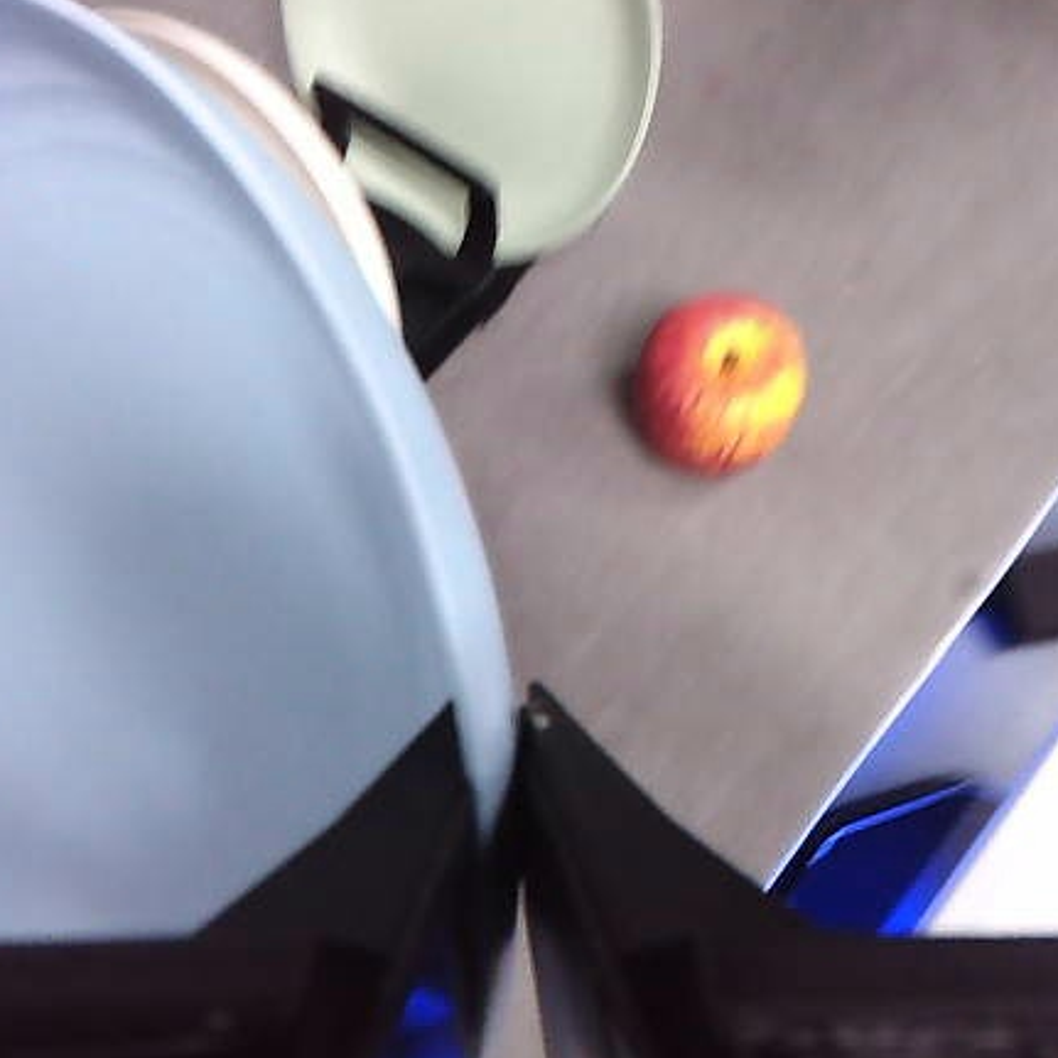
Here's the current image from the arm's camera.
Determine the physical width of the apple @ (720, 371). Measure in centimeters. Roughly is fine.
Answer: 7 centimeters
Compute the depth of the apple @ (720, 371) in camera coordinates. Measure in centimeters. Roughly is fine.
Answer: 47 centimeters
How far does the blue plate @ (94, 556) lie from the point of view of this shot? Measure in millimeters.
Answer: 181 millimeters
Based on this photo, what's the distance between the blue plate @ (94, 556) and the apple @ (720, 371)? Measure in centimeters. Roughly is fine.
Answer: 33 centimeters
